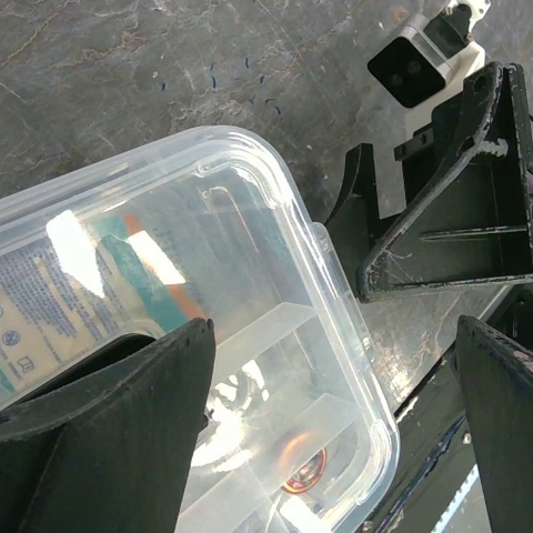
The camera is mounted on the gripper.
What's the along-axis gap between the gripper tips and the lid? 5.4cm
In which direction and by how much should the end effector translate sideways to align with the lid? 13.9cm to the left
